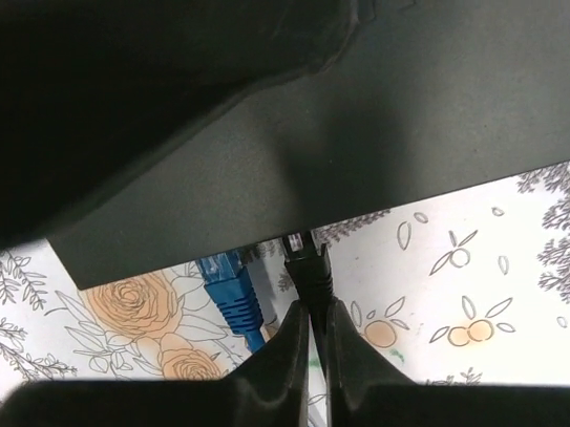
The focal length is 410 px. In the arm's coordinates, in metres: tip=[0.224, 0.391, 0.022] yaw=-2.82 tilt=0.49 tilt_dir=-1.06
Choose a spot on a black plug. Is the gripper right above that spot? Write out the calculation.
Black plug: at (311, 268)
Going straight down, the gripper lands at: (321, 302)
Gap right in the picture ≈ -0.002 m
Gap up in the picture ≈ 0.019 m
Picture right, in the arm's axes = (cos(yaw), sin(yaw)) = (cos(-2.82), sin(-2.82)) = (-0.949, -0.316)
Picture up, in the arm's axes = (-sin(yaw), cos(yaw)) = (0.316, -0.949)
Move = gap right * picture right + gap up * picture up = -0.002 * (-0.949, -0.316) + 0.019 * (0.316, -0.949) = (0.008, -0.017) m
Target = tip + move = (0.224, 0.391) + (0.008, -0.017) = (0.232, 0.374) m
Length of the move = sqrt(0.008^2 + (-0.017)^2) = 0.019 m
Lined up (within 0.02 m)? 0.019 < 0.02, so yes
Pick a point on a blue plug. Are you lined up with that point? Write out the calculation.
Blue plug: at (230, 289)
Going straight down, the gripper lands at: (321, 302)
Gap right in the picture ≈ -0.028 m
Gap up in the picture ≈ 0.013 m
Picture right, in the arm's axes = (cos(yaw), sin(yaw)) = (cos(-2.82), sin(-2.82)) = (-0.949, -0.316)
Picture up, in the arm's axes = (-sin(yaw), cos(yaw)) = (0.316, -0.949)
Move = gap right * picture right + gap up * picture up = -0.028 * (-0.949, -0.316) + 0.013 * (0.316, -0.949) = (0.031, -0.003) m
Target = tip + move = (0.224, 0.391) + (0.031, -0.003) = (0.255, 0.388) m
Length of the move = sqrt(0.031^2 + (-0.003)^2) = 0.031 m
Lined up (within 0.02 m)? 0.031 >= 0.02, so no
